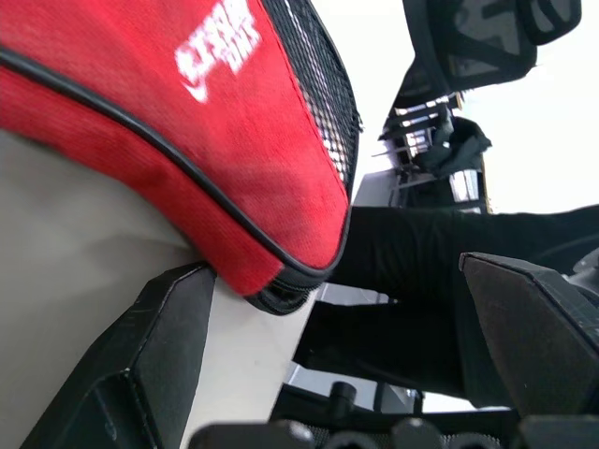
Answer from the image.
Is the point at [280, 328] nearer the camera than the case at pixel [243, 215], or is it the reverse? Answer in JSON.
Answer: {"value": "case at pixel [243, 215]"}
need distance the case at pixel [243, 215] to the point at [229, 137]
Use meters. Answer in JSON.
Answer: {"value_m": 0.019}
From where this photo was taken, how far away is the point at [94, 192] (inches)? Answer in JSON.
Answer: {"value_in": 3.2}
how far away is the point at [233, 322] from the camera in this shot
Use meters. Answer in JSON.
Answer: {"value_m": 0.113}
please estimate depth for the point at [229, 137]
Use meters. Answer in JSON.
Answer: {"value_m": 0.088}
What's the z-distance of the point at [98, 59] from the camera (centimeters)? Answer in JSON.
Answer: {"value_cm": 6.3}
